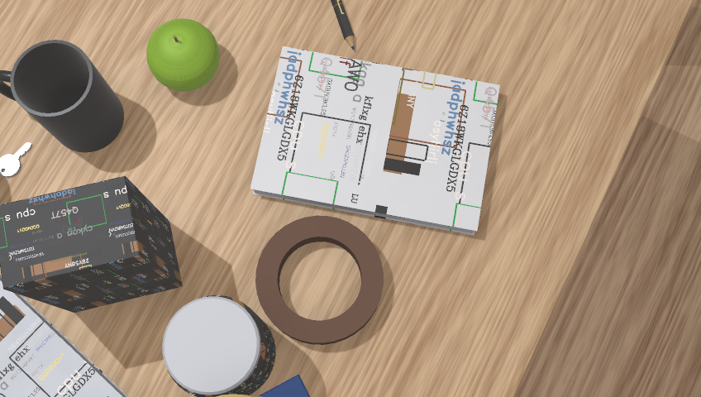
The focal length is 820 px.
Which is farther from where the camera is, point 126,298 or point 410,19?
point 410,19

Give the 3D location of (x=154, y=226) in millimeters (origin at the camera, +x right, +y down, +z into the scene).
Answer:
(-165, 23, 692)

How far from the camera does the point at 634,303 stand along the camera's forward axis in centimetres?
143.3

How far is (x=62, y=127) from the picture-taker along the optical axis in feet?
2.375

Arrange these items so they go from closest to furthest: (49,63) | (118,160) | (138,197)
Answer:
(138,197) → (49,63) → (118,160)

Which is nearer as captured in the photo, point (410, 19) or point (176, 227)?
point (176, 227)

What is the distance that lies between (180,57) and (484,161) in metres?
0.297

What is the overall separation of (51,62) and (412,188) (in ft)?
1.138

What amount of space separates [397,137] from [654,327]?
0.852 m

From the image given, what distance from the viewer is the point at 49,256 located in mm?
605

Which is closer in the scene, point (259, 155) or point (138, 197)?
point (138, 197)

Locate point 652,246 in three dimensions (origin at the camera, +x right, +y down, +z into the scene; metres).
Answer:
(0.535, 0.084, 1.458)

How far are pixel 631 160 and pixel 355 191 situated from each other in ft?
2.923

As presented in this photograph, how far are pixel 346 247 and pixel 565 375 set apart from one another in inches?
31.04

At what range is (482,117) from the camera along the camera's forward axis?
2.571ft

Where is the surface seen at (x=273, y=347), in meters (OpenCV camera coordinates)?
(-0.068, 0.130, 0.720)

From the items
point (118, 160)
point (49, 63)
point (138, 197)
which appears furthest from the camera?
point (118, 160)

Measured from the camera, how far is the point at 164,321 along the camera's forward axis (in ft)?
2.481

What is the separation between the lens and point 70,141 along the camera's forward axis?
763mm

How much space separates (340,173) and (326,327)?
0.144 metres

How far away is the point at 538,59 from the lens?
0.820m

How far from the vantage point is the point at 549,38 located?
2.709 feet

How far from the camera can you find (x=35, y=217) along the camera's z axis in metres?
0.613
